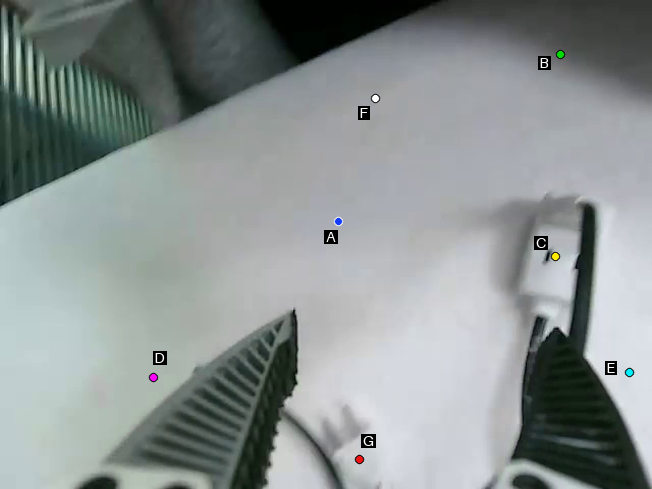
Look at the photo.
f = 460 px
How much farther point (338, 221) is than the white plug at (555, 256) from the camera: 0.037 m.
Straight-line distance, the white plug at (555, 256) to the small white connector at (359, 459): 0.131 m.
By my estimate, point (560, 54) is 0.227 m from the camera.
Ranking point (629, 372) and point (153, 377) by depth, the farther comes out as point (153, 377).
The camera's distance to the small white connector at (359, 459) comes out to 0.220 m.
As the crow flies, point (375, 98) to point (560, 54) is 0.092 m.
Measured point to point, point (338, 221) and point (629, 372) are 0.148 m apart.
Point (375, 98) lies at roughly 0.246 m from the camera.
